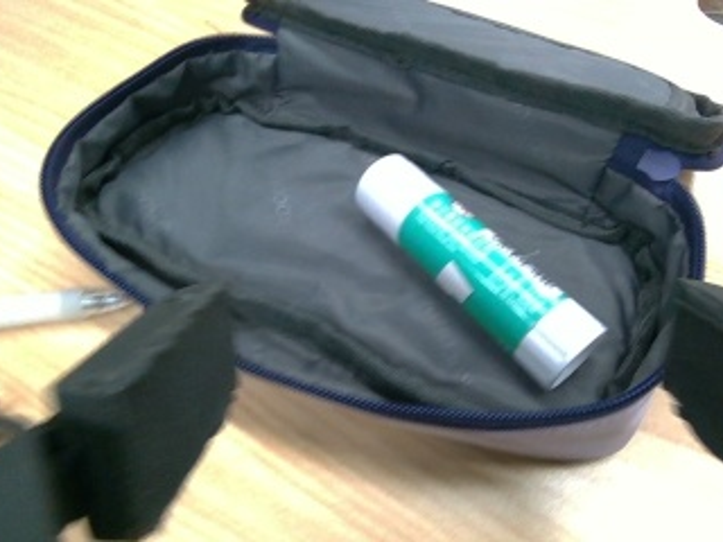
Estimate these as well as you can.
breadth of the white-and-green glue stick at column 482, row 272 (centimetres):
2.3
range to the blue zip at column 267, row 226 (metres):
0.189
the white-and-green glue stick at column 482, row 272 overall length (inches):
3.9
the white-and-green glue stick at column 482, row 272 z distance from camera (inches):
6.1
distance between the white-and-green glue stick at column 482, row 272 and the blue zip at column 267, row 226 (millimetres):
86
